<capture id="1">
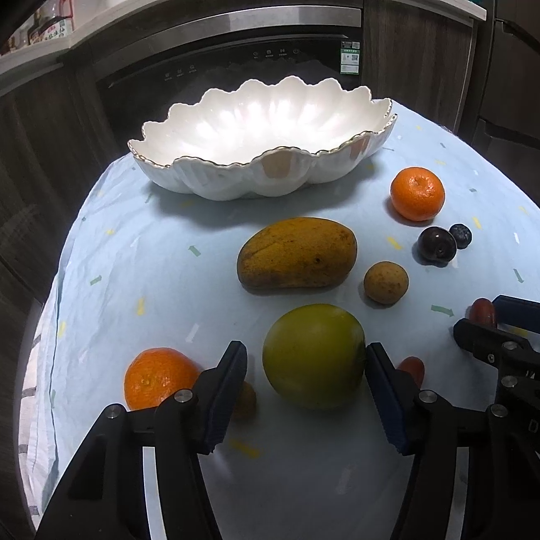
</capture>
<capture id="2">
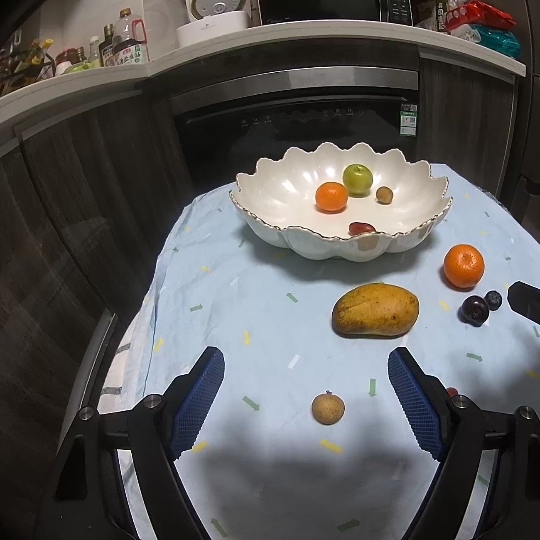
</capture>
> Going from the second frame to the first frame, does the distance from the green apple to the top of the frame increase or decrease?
Increase.
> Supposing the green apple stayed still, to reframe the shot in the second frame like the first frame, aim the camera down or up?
Up.
